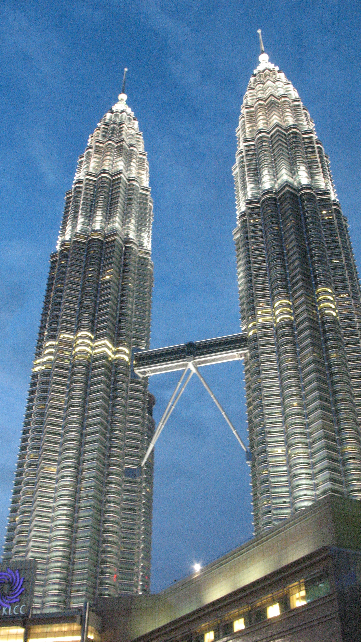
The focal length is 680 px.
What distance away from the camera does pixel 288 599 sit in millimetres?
62156

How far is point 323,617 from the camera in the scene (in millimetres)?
57562

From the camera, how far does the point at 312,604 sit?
59.0m

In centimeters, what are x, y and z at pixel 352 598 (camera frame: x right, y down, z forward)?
(1447, 2338, 5728)

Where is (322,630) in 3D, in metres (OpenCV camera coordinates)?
(12.00, 26.13, 57.38)

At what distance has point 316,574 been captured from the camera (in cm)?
5941

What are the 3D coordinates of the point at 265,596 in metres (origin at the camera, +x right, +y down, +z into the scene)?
(8.17, 26.50, 65.19)

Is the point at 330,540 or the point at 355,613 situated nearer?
the point at 355,613

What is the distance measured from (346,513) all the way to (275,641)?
633 inches

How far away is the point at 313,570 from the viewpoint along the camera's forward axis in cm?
6006

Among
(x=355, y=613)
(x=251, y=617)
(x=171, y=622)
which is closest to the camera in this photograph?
(x=355, y=613)

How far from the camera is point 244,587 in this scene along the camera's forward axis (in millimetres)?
67250

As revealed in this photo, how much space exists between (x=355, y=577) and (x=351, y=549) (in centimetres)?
1149

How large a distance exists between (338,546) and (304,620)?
12125 millimetres

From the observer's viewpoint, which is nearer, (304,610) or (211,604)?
(304,610)

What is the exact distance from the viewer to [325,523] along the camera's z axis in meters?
72.6

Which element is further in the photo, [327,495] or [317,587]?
[327,495]

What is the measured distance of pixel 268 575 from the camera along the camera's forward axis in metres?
64.4

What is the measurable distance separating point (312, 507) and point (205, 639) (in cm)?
1834

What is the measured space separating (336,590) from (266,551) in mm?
23610

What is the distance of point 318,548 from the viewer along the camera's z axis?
220 feet

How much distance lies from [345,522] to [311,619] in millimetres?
15128

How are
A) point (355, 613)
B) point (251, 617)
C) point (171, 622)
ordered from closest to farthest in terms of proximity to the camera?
point (355, 613)
point (251, 617)
point (171, 622)
